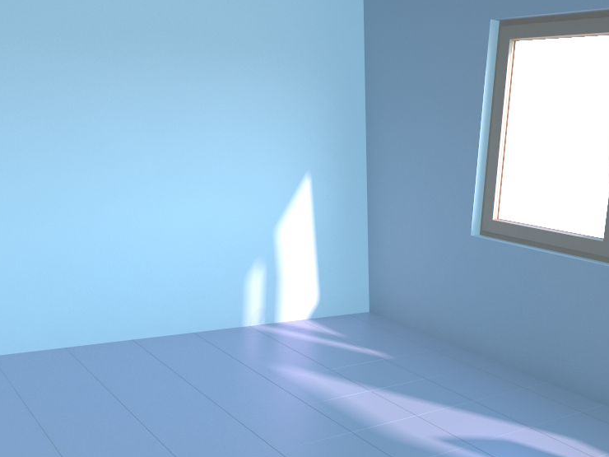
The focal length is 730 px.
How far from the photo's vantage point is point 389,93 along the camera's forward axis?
4.98 metres

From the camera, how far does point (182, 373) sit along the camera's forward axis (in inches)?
152

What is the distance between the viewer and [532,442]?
3213 millimetres

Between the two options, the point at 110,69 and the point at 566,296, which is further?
the point at 110,69

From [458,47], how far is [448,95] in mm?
294

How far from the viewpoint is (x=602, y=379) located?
12.1 feet

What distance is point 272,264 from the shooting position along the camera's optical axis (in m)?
4.80

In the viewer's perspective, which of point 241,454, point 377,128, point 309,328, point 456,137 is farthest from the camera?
point 377,128

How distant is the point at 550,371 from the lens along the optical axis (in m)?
3.96

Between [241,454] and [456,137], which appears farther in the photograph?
[456,137]

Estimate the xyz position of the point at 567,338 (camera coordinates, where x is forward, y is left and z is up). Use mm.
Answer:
(3860, -1403, -584)

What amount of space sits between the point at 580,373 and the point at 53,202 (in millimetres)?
2975

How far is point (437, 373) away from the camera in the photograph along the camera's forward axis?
4.04 meters

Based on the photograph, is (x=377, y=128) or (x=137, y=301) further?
(x=377, y=128)

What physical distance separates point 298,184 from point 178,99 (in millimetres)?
989

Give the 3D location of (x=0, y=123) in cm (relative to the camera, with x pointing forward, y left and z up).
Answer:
(385, 159, 55)

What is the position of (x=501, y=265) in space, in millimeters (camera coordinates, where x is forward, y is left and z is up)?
(4217, -1145, -215)

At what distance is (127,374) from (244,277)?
3.70 ft

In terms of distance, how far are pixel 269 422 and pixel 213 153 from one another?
1880mm

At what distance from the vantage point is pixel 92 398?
3.47m

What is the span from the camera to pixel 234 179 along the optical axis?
4.63 meters

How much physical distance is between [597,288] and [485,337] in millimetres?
845

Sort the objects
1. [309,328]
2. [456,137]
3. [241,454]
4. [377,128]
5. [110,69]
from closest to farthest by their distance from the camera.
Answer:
1. [241,454]
2. [110,69]
3. [456,137]
4. [309,328]
5. [377,128]
